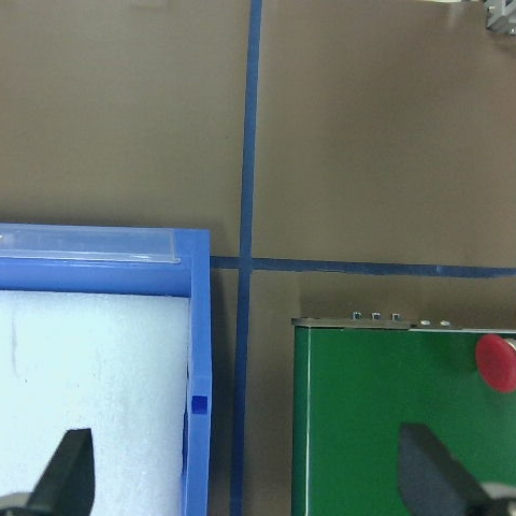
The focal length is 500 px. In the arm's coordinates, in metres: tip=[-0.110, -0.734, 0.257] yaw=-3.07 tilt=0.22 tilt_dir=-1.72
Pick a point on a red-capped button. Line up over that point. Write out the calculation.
Red-capped button: pixel (499, 364)
Spot straight below the gripper: (217, 382)
Gap right in the picture ~ 0.201 m
Gap up in the picture ~ -0.002 m
Picture right, in the arm's axes = (cos(yaw), sin(yaw)) = (cos(-3.07), sin(-3.07)) = (-0.997, -0.072)
Picture up, in the arm's axes = (-sin(yaw), cos(yaw)) = (0.072, -0.997)
Move = gap right * picture right + gap up * picture up = 0.201 * (-0.997, -0.072) + (-0.002) * (0.072, -0.997) = (-0.201, -0.012) m
Target = tip + move = (-0.110, -0.734) + (-0.201, -0.012) = (-0.311, -0.746) m
Length of the move = sqrt((-0.201)**2 + (-0.012)**2) = 0.201 m
Lined up before the move (within 0.02 m)? 0.201 >= 0.02, so no
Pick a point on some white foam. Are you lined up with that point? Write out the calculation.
White foam: pixel (57, 362)
Spot straight below the gripper: (217, 382)
Gap right in the picture ~ -0.116 m
Gap up in the picture ~ 0.003 m
Picture right, in the arm's axes = (cos(yaw), sin(yaw)) = (cos(-3.07), sin(-3.07)) = (-0.997, -0.072)
Picture up, in the arm's axes = (-sin(yaw), cos(yaw)) = (0.072, -0.997)
Move = gap right * picture right + gap up * picture up = -0.116 * (-0.997, -0.072) + 0.003 * (0.072, -0.997) = (0.116, 0.005) m
Target = tip + move = (-0.110, -0.734) + (0.116, 0.005) = (0.006, -0.729) m
Length of the move = sqrt(0.116**2 + 0.005**2) = 0.116 m
Lined up (within 0.02 m)? 0.116 >= 0.02, so no
